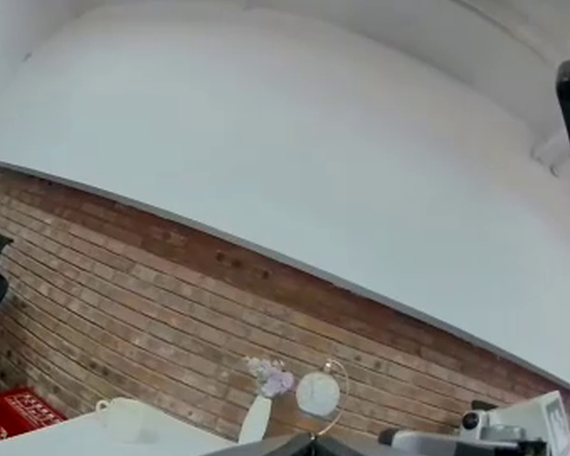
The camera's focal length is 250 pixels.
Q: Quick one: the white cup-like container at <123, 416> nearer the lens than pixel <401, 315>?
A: yes
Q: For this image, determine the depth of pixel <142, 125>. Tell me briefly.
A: Roughly 113.0 cm.
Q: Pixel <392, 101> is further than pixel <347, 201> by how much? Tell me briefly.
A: I'd say 31.9 cm.
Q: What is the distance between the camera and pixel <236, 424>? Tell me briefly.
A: Somewhere near 71.8 cm.
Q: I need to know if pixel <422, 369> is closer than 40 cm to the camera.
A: no
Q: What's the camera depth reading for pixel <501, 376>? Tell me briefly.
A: Pixel <501, 376> sits about 81.4 cm away.
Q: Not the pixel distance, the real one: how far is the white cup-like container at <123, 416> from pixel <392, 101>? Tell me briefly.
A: I'd say 174.0 cm.
